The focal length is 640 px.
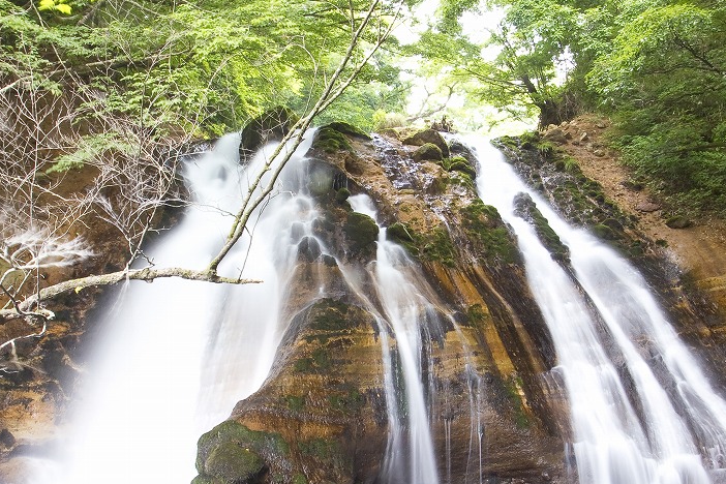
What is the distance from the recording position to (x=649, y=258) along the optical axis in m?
12.7

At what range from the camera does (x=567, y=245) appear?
1322cm

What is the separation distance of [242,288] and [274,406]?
12.4ft

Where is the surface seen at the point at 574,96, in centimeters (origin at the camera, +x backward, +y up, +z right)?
(-2026, 448, 664)

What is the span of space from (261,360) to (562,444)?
4752 mm

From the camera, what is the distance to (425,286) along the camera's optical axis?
10.8 m

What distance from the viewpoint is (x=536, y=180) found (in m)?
15.9

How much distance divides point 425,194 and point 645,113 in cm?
598

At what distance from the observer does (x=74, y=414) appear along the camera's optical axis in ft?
33.0

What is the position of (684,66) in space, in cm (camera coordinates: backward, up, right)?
(-1355, 362, 673)

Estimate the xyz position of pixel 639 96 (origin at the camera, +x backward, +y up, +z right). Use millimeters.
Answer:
(-15810, 3506, 6787)

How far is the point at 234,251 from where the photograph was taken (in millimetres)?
12097

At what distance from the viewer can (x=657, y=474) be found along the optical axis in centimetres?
881

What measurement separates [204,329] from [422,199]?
539 centimetres

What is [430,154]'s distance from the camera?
1580 cm

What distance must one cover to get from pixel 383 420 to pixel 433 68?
644 inches

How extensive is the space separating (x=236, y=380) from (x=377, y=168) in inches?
270

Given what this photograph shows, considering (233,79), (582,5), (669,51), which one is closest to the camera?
(233,79)

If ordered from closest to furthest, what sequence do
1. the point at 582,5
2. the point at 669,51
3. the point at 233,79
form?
the point at 233,79, the point at 669,51, the point at 582,5

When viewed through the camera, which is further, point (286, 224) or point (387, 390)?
point (286, 224)

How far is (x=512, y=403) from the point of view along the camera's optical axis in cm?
911

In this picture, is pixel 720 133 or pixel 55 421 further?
pixel 720 133
